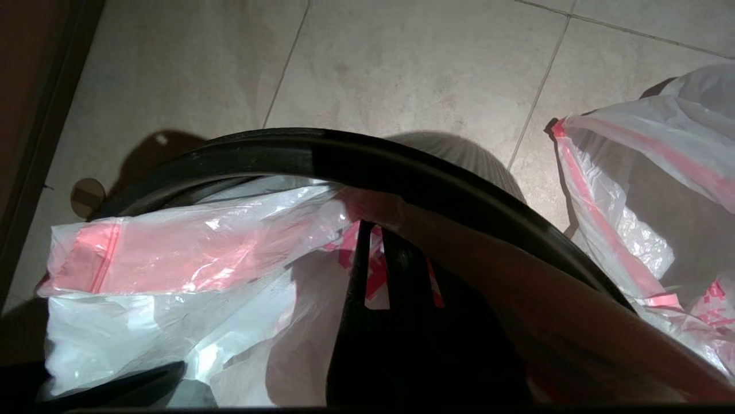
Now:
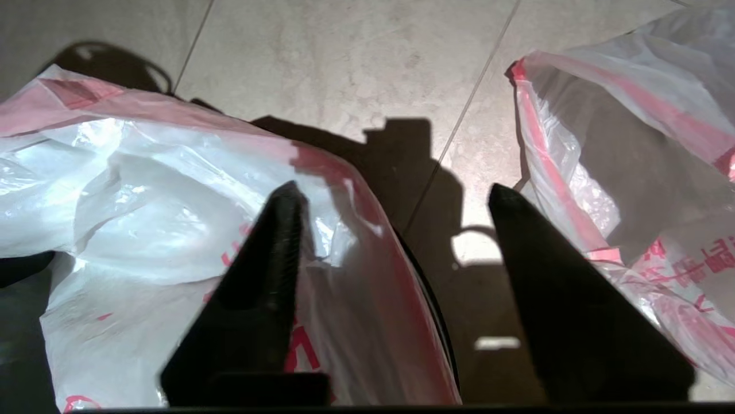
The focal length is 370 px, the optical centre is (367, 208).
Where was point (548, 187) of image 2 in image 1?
[598, 236]
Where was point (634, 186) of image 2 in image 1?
[684, 226]
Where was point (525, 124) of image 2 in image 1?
[569, 177]
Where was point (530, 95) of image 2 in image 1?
[571, 149]
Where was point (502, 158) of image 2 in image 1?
[549, 208]
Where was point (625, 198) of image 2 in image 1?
[677, 238]
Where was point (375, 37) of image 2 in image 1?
[422, 108]
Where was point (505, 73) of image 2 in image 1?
[545, 130]
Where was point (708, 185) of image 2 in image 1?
out of view
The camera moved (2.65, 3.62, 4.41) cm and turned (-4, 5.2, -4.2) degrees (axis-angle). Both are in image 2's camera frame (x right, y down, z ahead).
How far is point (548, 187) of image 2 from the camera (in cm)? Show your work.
Same point in image 1: (598, 236)
Lens distortion: small
With the camera's turn undone = (598, 236) rotated by (4, -5.2, 4.2) degrees = (551, 224)
Shift in y = 224 - 187 = 37 px
Pixels from centre = 224 - 208 = 16 px
Depth = (focal length * move down - pixels from centre * move ahead) / shift = (370 * 3.62 - 16 * 4.41) / 37 = (1339.4 - 70.56) / 37 = 1268.84 / 37 = 34.3 cm
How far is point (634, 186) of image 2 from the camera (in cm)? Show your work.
Same point in image 1: (684, 226)
Lens distortion: small
With the camera's turn undone = (684, 226) rotated by (4, -5.2, 4.2) degrees = (628, 220)
Shift in y = 220 - 186 = 34 px
Pixels from centre = 220 - 208 = 12 px
Depth = (focal length * move down - pixels from centre * move ahead) / shift = (370 * 3.62 - 12 * 4.41) / 34 = (1339.4 - 52.92) / 34 = 1286.48 / 34 = 37.8 cm
